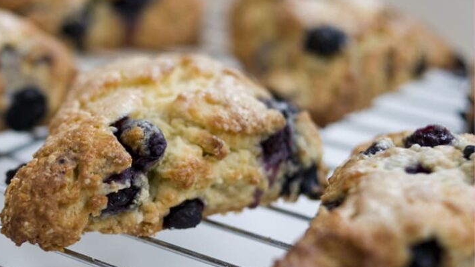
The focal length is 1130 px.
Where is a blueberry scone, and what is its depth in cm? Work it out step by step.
Position in the image: (160, 153)
Edge pixels: (9, 186), (310, 123)
Size in the image = sqrt((310 - 9)^2 + (186 - 123)^2) = 308 px
Physical size: about 8.1 cm
Distance from the camera = focal length * physical size / size in the image = 1130 * 8.1 / 308 = 29.7 cm
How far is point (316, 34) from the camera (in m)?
0.395
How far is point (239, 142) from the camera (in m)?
0.300
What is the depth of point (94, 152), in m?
0.279
